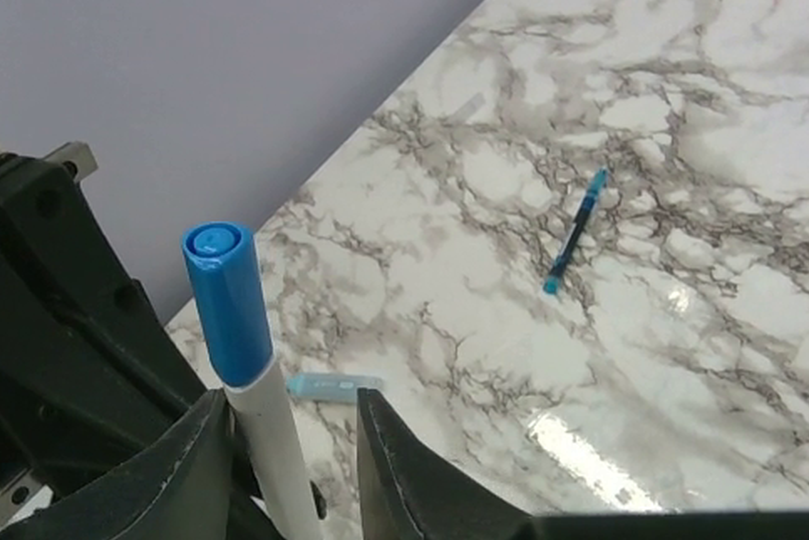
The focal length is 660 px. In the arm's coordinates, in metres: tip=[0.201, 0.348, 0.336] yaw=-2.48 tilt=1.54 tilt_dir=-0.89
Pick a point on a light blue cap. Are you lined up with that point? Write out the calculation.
Light blue cap: at (218, 249)
Spot straight below the gripper: (294, 406)
Offset right in the picture ≈ 0.016 m, after correcting for the viewing angle (in raw pixels, the point is left of the landing spot)
Offset up in the picture ≈ 0.001 m
Picture right, in the arm's axes = (cos(yaw), sin(yaw)) = (cos(-2.48), sin(-2.48)) = (-0.789, -0.614)
Picture up, in the arm's axes = (-sin(yaw), cos(yaw)) = (0.614, -0.789)
Move = offset right · picture right + offset up · picture up = 0.016 · (-0.789, -0.614) + 0.001 · (0.614, -0.789) = (-0.012, -0.011) m
Goal = tip + move = (0.201, 0.348) + (-0.012, -0.011) = (0.189, 0.337) m
Distance to move = √((-0.012)² + (-0.011)²) = 0.016 m
Lined up (within 0.02 m)? 0.016 < 0.02, so yes
